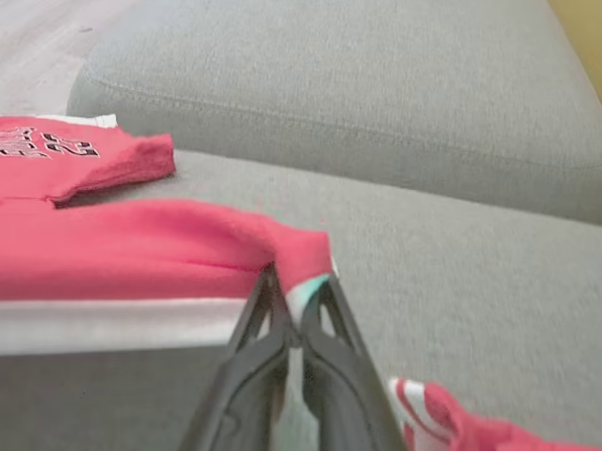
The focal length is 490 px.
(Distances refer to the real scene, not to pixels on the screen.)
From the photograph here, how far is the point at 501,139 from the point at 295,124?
0.182 meters

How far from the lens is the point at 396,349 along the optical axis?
0.218 m

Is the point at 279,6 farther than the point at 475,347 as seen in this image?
Yes

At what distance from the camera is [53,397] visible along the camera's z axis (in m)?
0.182

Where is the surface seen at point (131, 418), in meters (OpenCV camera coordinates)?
(-0.064, 0.073, 0.180)

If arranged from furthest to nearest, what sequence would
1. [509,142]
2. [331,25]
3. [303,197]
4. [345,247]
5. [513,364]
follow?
[331,25]
[509,142]
[303,197]
[345,247]
[513,364]

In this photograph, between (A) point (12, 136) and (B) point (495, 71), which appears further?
(B) point (495, 71)

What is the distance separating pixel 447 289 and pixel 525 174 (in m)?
0.228

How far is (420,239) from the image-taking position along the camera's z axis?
0.285 metres

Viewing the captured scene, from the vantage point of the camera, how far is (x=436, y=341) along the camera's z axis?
0.225 meters

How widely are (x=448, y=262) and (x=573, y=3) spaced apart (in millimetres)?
654

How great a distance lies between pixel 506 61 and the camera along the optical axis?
512mm

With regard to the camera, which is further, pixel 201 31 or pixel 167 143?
pixel 201 31

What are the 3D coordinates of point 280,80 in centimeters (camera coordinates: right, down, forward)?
(-1.9, -13.4, 45.3)

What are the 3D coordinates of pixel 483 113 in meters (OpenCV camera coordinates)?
(0.164, -0.101, 0.445)

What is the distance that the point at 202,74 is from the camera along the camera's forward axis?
45.5 cm

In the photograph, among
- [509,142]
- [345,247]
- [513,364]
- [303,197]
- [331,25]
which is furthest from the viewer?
[331,25]

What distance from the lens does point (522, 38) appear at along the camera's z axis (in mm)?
561

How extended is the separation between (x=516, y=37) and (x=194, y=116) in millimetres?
378

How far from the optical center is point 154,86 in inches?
17.74

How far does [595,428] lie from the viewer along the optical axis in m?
0.203

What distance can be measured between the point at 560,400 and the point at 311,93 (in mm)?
324

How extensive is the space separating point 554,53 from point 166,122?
17.07 inches
